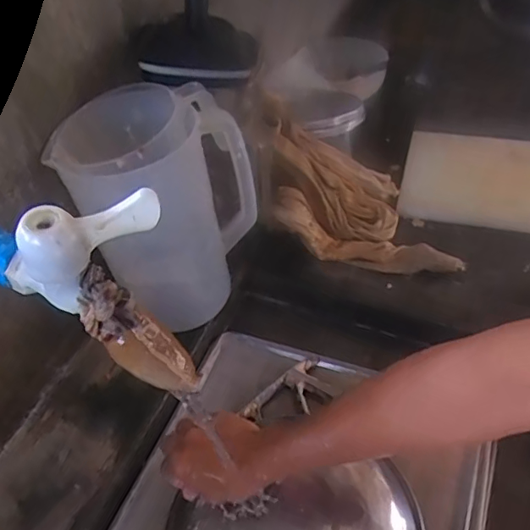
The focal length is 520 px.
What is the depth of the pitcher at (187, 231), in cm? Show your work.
Edge pixels: (82, 105), (216, 316)
Physical size ≈ 29.1 cm
Size in the image = √((216 - 82)² + (316 - 105)²) = 250 px
Distance = focal length · physical size / size in the image = 520 · 29.1 / 250 = 60.5 cm
